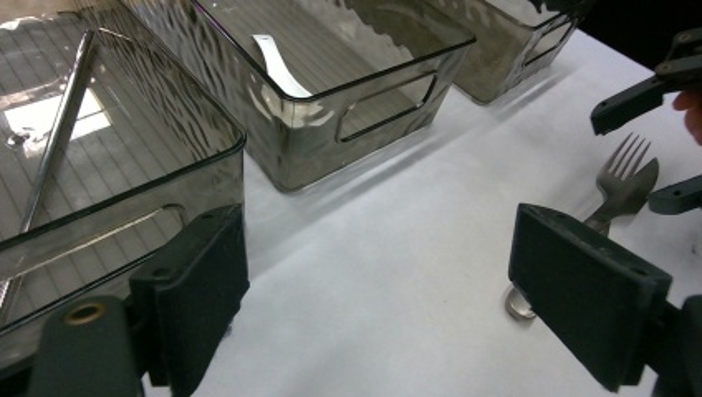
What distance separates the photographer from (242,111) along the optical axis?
215 mm

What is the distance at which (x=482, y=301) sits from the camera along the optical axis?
0.686 ft

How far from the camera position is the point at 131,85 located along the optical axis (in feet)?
0.834

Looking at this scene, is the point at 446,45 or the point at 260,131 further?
the point at 446,45

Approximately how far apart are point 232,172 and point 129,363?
111mm

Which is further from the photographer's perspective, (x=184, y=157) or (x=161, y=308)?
(x=184, y=157)

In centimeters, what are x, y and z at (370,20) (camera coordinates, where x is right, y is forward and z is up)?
(1.8, 30.7, 15.2)

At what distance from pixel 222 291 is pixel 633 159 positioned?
0.367 m

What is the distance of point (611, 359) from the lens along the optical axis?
0.069m

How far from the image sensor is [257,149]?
0.733 feet

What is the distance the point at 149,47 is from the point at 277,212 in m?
0.112

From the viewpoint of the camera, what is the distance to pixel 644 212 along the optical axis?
284 millimetres

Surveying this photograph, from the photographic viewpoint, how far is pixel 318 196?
0.761 feet

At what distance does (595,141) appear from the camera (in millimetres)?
330

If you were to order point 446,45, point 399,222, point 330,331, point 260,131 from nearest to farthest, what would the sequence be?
point 330,331, point 260,131, point 399,222, point 446,45

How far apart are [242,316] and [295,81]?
17.7 cm

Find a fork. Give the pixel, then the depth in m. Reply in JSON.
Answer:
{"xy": [623, 184], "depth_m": 0.289}

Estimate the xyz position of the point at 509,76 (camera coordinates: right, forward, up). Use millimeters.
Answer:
(139, 310, 105)
